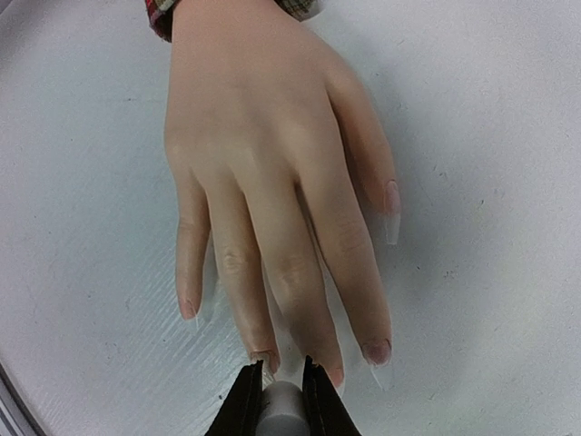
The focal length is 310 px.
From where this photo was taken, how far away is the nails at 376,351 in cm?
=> 9.6 cm.
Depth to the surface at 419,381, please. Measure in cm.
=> 11.6 cm.
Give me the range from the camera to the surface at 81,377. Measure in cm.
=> 13.7 cm.
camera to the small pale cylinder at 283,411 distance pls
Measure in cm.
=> 6.9 cm.
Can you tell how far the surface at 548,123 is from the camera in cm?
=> 12.4 cm.
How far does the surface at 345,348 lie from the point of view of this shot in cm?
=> 12.3 cm.
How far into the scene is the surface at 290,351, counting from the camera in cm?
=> 12.1 cm.
